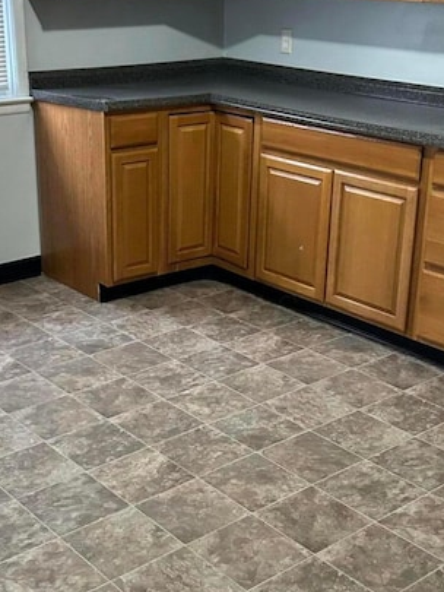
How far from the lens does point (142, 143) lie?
4.18 m

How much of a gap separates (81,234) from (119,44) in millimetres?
1053

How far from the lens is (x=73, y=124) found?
4.22 m

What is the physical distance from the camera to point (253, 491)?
2.81 m

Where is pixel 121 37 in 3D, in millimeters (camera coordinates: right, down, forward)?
(-506, -1306, 4698)

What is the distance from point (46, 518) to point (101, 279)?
178 cm

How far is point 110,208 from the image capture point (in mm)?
4142

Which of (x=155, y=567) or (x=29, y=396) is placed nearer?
(x=155, y=567)

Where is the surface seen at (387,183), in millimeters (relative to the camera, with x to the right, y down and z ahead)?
(650, -440, 3658)

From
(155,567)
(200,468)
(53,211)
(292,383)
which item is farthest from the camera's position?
(53,211)

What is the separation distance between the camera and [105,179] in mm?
4100

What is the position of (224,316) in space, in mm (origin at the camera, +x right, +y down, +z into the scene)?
(9, 94, 4215)

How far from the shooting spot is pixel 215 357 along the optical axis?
376cm

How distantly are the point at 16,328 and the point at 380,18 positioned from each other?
7.06 ft

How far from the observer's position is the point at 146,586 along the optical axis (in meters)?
2.37

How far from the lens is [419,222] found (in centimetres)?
358

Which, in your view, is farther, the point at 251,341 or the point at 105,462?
the point at 251,341

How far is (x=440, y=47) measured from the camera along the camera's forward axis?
159 inches

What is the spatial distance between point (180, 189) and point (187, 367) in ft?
3.52

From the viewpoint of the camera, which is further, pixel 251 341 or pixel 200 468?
pixel 251 341

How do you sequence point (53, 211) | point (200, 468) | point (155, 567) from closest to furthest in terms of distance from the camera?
point (155, 567)
point (200, 468)
point (53, 211)

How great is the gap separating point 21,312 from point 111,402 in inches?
41.6

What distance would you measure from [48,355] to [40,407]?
0.46m
